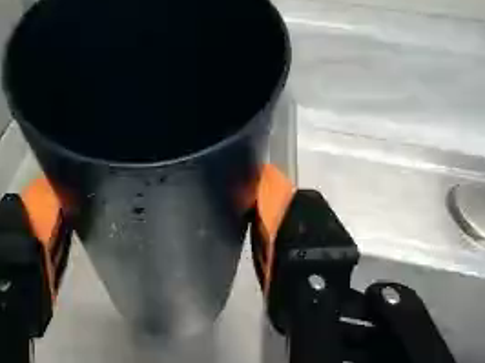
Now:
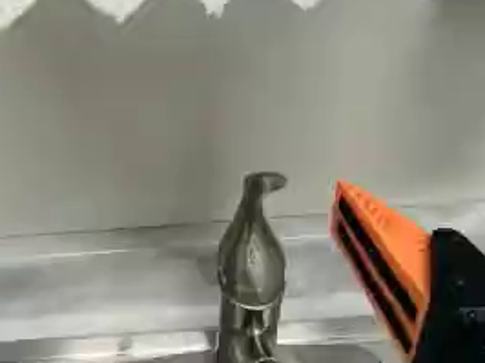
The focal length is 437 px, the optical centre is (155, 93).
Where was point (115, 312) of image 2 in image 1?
[453, 130]
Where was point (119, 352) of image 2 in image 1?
[465, 171]
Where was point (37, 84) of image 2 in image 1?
out of view
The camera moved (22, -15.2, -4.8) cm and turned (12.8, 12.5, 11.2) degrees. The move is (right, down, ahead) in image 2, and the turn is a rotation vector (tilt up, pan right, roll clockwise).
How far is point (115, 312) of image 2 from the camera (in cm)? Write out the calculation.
In image 1: (453, 130)
Lens distortion: small
Corrected for the turn = (453, 130) rotated by (-12.8, -12.5, -11.2) degrees = (346, 175)
Shift in x = 346 − 115 = 231 px
Pixels from centre = 346 − 155 = 191 px
Depth = (focal length × move right − pixels from centre × move ahead) / shift = (437 × 22 − 191 × (-4.8)) / 231 = (9614 − (-916.8)) / 231 = 10530.8 / 231 = 45.6 cm
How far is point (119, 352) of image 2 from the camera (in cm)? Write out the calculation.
In image 1: (465, 171)
Lens distortion: small
Corrected for the turn = (465, 171) rotated by (-12.8, -12.5, -11.2) degrees = (367, 211)
Shift in x = 367 − 119 = 248 px
Pixels from centre = 367 − 155 = 212 px
Depth = (focal length × move right − pixels from centre × move ahead) / shift = (437 × 22 − 212 × (-4.8)) / 248 = (9614 − (-1017.6)) / 248 = 10631.6 / 248 = 42.9 cm
